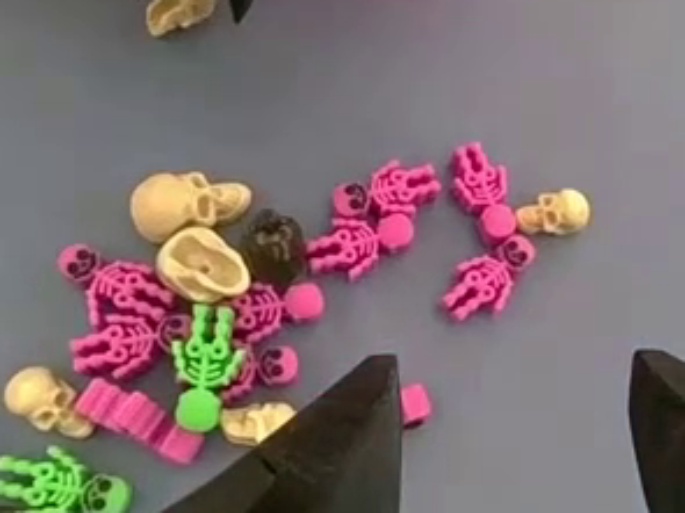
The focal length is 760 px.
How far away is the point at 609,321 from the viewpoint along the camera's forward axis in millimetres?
240

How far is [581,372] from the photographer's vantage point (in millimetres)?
235

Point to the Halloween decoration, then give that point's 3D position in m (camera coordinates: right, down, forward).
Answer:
[238,328], at (-0.029, 0.021, 0.223)

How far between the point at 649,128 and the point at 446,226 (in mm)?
87

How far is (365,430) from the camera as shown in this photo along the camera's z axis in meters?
0.08

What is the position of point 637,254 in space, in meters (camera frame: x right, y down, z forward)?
(0.102, -0.001, 0.248)

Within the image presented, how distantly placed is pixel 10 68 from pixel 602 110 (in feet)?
0.66

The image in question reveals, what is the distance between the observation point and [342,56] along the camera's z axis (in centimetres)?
26.5

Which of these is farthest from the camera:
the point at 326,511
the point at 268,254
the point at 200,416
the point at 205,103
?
the point at 205,103

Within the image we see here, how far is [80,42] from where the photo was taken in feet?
0.85

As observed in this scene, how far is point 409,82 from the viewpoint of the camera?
263mm

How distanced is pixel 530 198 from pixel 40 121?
0.16 metres

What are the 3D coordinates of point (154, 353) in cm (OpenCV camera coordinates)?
(-5.3, 2.8, 22.4)

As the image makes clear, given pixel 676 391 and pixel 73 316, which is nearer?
pixel 676 391

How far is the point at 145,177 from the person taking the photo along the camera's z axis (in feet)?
0.81

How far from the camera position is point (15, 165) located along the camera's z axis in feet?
0.81
